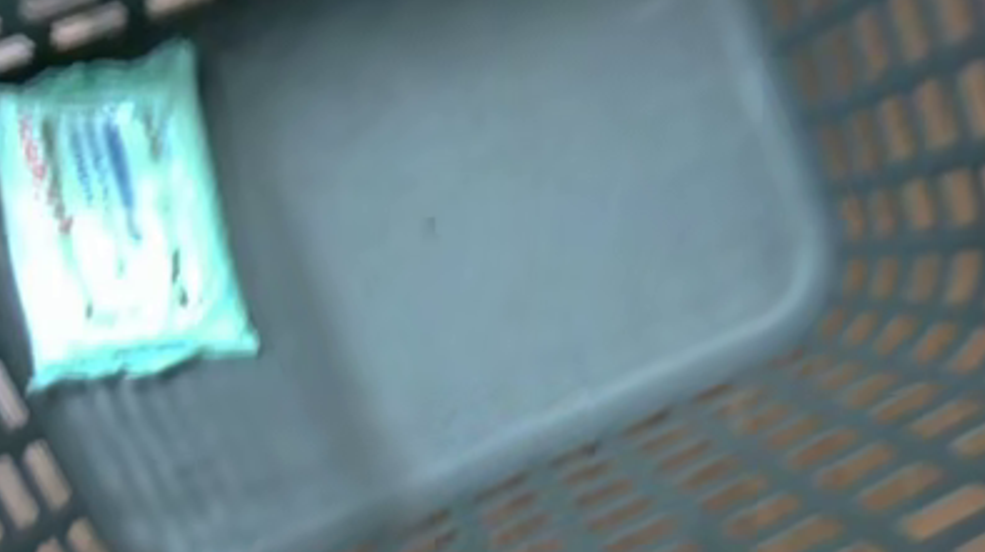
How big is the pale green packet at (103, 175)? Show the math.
Actual size ≈ 12.5 cm
Edge pixels: (81, 66), (145, 374)
Size in the image = sqrt((145 - 81)^2 + (374 - 66)^2) = 315 px
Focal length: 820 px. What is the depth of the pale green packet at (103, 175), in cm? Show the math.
Depth = focal length * actual size / size in the image = 820 * 12.5 / 315 = 32.5 cm
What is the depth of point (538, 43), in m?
0.357
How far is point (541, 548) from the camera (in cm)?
28.6
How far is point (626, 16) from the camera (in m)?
0.363
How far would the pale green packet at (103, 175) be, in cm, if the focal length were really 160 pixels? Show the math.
Depth = focal length * actual size / size in the image = 160 * 12.5 / 315 = 6.3 cm
